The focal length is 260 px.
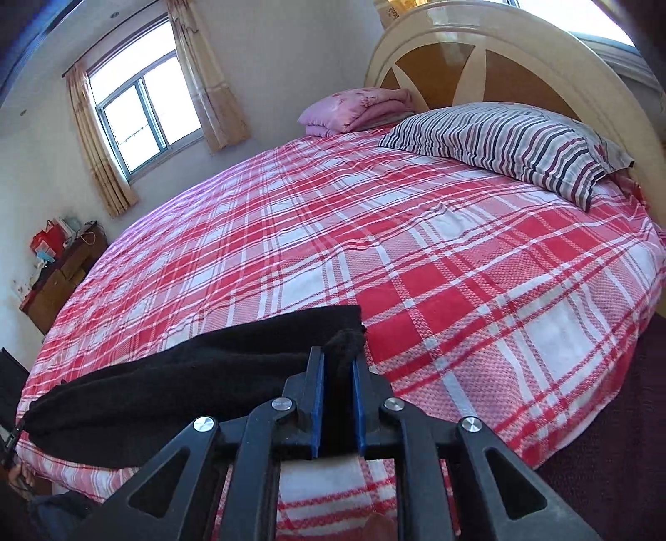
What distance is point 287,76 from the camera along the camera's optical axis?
64.15 inches

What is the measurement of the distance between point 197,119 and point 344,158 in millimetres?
2034

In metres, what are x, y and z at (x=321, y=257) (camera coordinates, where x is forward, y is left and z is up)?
(0.273, 0.016, 0.031)

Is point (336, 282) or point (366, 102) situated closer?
point (336, 282)

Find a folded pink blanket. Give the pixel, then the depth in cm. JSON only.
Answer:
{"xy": [354, 108], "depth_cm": 88.2}

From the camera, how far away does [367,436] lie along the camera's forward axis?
66 millimetres

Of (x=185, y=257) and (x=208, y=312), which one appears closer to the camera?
(x=208, y=312)

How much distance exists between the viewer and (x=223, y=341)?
0.177 metres

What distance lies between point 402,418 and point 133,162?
2.909m

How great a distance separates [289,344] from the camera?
168 mm

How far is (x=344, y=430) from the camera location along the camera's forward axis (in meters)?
0.102

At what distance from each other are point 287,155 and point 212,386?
1.015m

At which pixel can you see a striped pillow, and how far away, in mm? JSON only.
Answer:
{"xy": [520, 146], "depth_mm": 279}

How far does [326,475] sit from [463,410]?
0.077 meters

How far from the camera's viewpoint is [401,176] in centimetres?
45.6

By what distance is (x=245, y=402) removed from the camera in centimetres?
14.3

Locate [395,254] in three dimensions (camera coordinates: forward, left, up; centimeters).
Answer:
(23.0, -5.5, 3.0)

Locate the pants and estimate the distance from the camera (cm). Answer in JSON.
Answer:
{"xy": [187, 375], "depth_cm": 15.1}

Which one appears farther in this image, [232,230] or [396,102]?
[396,102]

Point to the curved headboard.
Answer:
(479, 54)

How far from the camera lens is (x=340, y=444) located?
10.3 cm
